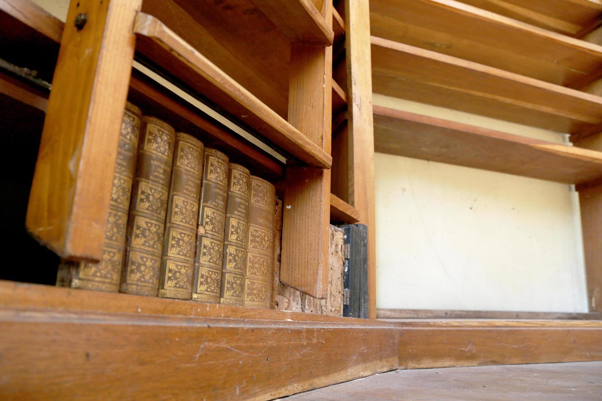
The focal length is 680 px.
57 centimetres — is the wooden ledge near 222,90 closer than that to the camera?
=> No
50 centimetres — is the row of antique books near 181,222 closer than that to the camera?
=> No
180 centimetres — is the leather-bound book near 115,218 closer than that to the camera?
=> Yes
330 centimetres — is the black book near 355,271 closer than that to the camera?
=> Yes
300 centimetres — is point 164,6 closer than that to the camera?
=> Yes
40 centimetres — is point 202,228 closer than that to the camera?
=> No
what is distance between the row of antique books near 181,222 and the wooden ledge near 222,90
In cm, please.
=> 20.4 centimetres
